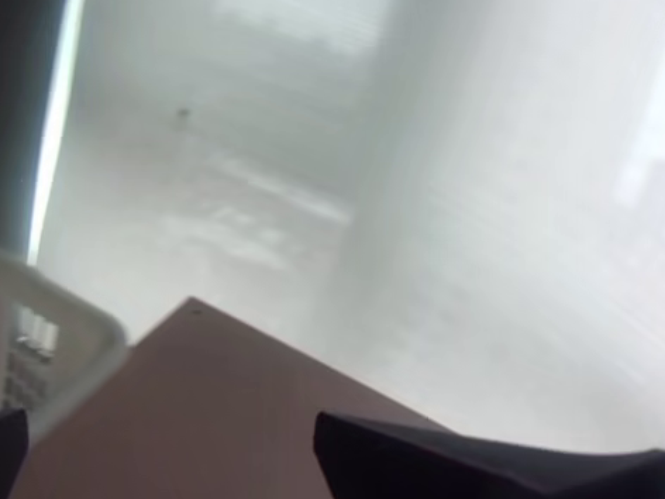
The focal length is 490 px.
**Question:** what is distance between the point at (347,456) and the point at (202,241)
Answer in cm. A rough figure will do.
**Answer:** Straight line: 65 cm.

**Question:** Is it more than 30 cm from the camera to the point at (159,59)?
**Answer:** Yes.

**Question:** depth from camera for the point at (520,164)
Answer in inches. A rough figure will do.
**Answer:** I'd say 23 in.

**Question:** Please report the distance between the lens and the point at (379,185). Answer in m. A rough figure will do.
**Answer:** The depth is 0.63 m.

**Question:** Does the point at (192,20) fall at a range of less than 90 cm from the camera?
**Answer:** Yes.

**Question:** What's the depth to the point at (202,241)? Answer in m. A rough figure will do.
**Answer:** Around 0.71 m.

